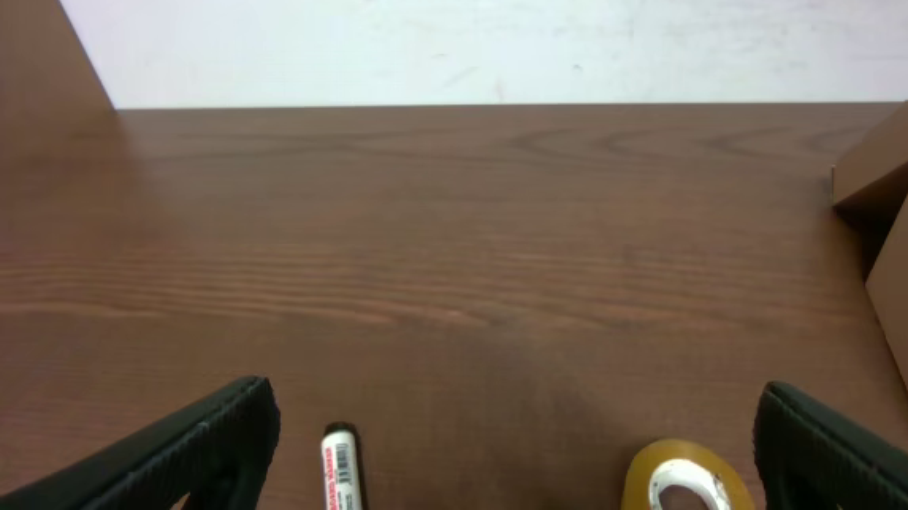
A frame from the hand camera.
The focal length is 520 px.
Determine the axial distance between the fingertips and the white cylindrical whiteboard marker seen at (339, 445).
107 millimeters

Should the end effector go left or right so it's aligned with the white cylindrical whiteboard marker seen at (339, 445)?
Left

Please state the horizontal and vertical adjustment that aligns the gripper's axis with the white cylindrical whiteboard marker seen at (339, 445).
83 millimeters left, 135 millimeters down

